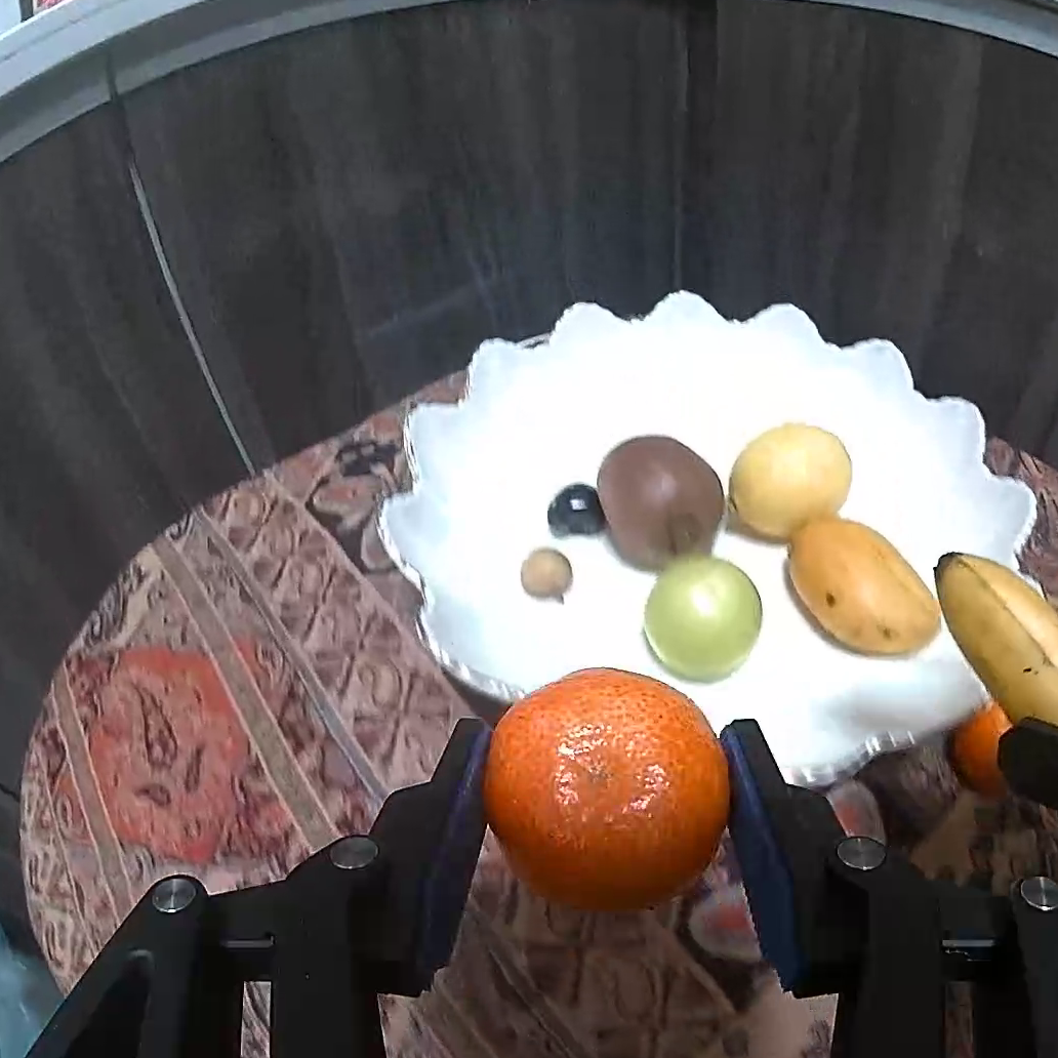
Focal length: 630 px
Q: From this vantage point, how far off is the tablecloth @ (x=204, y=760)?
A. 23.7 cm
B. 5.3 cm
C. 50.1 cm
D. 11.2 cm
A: A. 23.7 cm
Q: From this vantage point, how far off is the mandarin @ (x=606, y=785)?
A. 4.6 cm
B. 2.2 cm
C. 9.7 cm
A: C. 9.7 cm
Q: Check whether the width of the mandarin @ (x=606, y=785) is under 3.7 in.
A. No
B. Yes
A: B. Yes
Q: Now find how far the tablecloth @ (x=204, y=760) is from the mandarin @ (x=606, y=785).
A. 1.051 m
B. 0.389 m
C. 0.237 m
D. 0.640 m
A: C. 0.237 m
